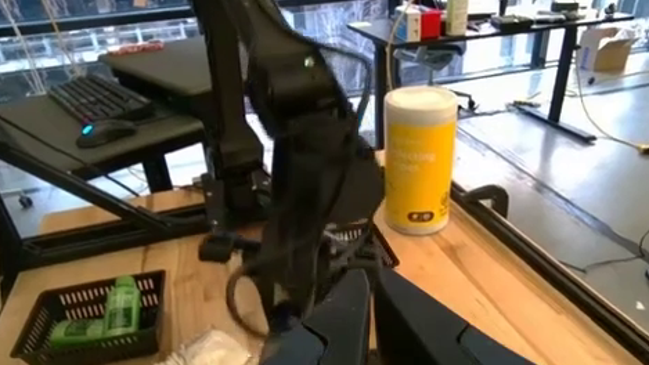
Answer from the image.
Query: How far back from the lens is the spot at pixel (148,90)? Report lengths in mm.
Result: 1219 mm from the camera.
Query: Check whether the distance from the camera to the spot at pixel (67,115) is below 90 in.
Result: yes
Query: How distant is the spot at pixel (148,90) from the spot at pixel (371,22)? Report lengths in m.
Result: Estimated: 1.92 m.
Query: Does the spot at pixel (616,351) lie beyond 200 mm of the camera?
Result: yes
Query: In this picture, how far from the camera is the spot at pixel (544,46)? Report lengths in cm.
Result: Close to 427 cm.
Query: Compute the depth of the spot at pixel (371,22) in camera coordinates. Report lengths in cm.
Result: That's 282 cm.
